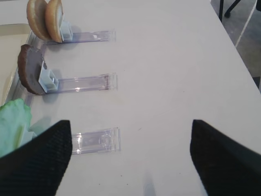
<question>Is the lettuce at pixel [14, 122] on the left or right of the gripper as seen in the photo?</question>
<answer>Left</answer>
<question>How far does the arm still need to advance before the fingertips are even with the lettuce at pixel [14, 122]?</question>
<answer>14.4 cm</answer>
